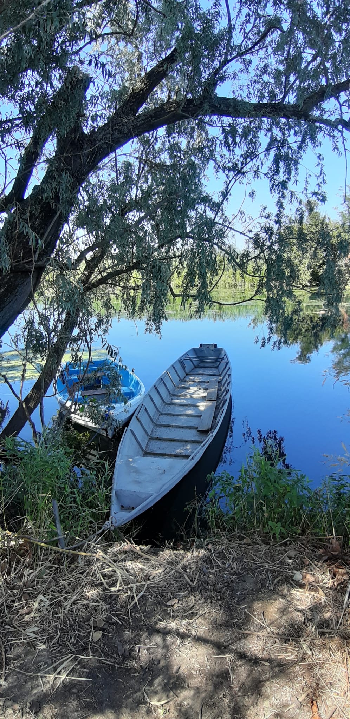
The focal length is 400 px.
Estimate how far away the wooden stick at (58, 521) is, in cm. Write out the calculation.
Edges: (54, 499), (62, 548)
Physical size ≈ 29.8 cm
Size in the image = sqrt((62 - 54)^2 + (548 - 499)^2) = 50 px
Distance from the camera = focal length * physical size / size in the image = 400 * 29.8 / 50 = 238.4 cm
